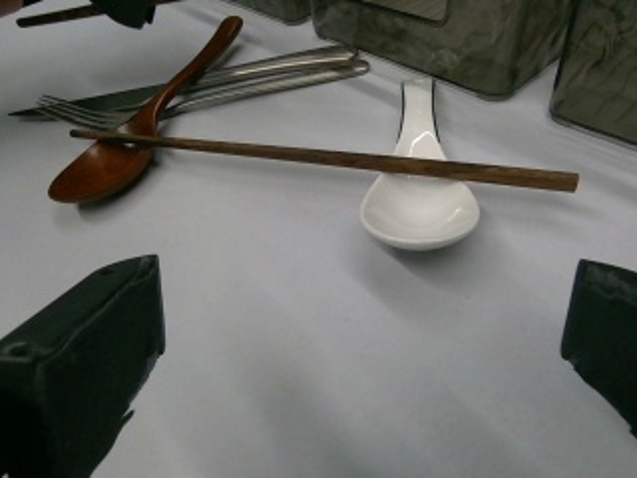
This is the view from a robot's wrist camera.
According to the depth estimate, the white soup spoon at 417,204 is 16.8 cm from the camera.
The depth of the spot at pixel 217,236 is 18.8 cm.
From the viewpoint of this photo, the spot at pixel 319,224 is 18.1 cm away.
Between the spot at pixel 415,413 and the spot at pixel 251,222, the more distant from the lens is the spot at pixel 251,222.
